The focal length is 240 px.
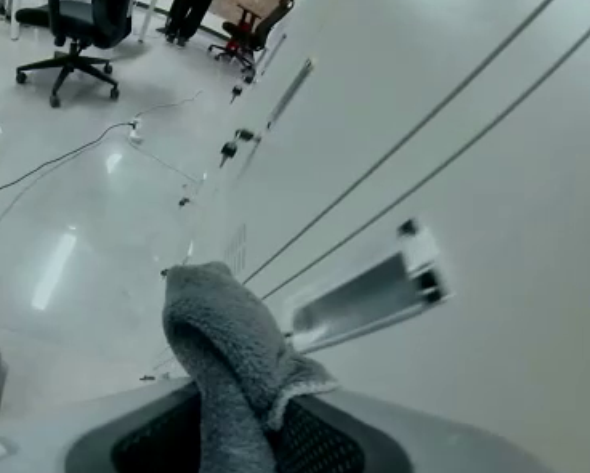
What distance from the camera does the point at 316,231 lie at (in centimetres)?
16.8

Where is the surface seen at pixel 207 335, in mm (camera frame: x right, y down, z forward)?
(-31, 37, 80)

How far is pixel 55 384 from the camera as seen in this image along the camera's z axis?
14.48 inches

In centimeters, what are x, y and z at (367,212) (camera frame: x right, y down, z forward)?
(4.0, -1.3, 13.6)

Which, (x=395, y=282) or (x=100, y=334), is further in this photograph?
(x=100, y=334)

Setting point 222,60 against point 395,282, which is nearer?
point 395,282

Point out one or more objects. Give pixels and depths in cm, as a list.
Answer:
- grey terry cloth (228, 411): 7.3 cm
- metal pull handle (363, 297): 12.0 cm

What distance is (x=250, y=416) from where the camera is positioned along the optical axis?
0.07m

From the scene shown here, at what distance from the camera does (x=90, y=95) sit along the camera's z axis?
1.01 meters

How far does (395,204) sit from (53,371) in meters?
0.81

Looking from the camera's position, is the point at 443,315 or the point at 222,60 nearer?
the point at 443,315

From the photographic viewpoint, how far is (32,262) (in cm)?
48.0

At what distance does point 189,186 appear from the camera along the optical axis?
108.9 cm

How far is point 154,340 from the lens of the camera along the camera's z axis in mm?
537

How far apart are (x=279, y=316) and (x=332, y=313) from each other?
54 mm

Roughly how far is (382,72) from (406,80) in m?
0.03

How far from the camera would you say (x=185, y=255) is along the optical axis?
1.836ft

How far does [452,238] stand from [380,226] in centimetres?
3.9
